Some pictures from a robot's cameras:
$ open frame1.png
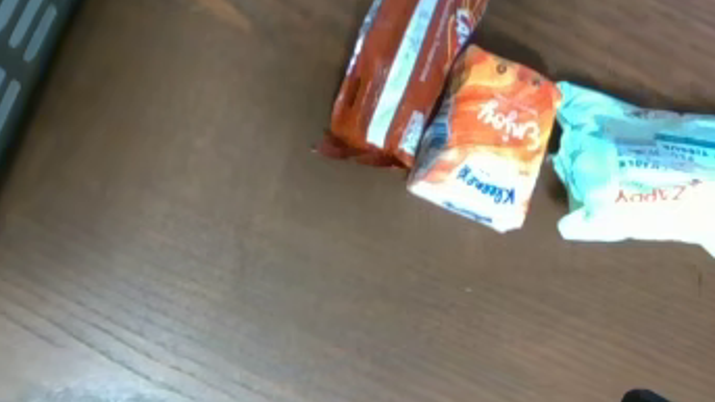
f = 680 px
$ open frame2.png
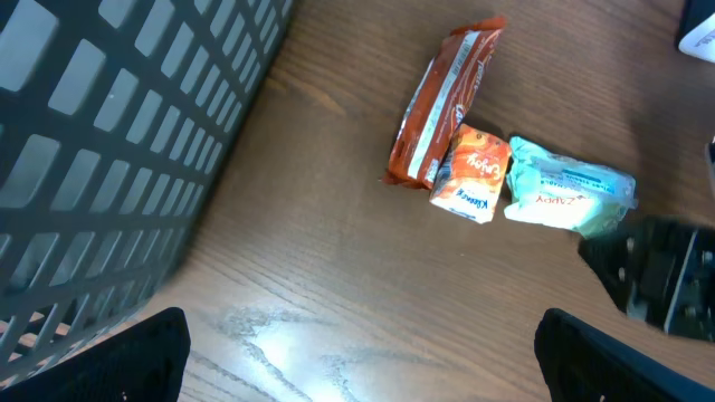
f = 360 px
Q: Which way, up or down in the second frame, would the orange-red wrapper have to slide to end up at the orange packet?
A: down
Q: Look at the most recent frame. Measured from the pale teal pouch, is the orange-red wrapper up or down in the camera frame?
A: up
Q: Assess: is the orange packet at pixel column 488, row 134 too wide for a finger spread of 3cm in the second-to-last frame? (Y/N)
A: Y
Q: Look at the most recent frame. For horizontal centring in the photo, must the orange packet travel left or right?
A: left
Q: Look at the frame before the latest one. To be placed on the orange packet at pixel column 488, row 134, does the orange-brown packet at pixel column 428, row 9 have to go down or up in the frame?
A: down
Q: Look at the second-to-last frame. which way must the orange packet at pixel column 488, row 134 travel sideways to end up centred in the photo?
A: left
